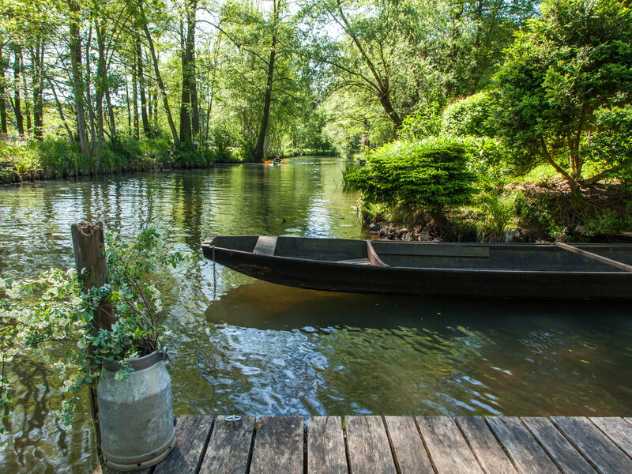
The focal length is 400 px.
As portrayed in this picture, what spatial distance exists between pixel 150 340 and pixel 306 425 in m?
1.19

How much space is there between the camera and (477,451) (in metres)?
2.52

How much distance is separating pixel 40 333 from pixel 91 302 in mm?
291

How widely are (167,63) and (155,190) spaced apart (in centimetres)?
2243

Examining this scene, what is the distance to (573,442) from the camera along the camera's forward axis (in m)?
2.62

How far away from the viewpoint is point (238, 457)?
2.41 metres

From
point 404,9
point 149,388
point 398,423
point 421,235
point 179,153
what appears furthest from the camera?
point 179,153

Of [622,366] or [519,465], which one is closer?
[519,465]

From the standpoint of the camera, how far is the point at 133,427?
2213 mm

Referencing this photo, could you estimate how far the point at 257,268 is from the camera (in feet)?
20.1

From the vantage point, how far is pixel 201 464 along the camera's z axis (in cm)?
235

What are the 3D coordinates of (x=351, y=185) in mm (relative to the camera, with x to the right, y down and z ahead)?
(892, -1284, 10008)

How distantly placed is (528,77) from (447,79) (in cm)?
876

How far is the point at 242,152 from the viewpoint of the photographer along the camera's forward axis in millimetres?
36594

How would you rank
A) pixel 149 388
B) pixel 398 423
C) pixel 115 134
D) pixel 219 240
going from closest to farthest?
pixel 149 388, pixel 398 423, pixel 219 240, pixel 115 134

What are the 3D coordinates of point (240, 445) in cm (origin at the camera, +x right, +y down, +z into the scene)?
(-47, 130, 250)

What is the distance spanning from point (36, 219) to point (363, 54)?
14640 mm

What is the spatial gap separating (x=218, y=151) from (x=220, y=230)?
2540cm

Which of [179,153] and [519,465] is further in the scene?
[179,153]

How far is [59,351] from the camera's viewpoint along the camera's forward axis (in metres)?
4.53

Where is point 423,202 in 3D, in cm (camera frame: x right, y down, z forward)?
(238, -76, 891)

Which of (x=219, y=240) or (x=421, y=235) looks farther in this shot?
(x=421, y=235)

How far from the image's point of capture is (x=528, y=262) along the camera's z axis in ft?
24.0
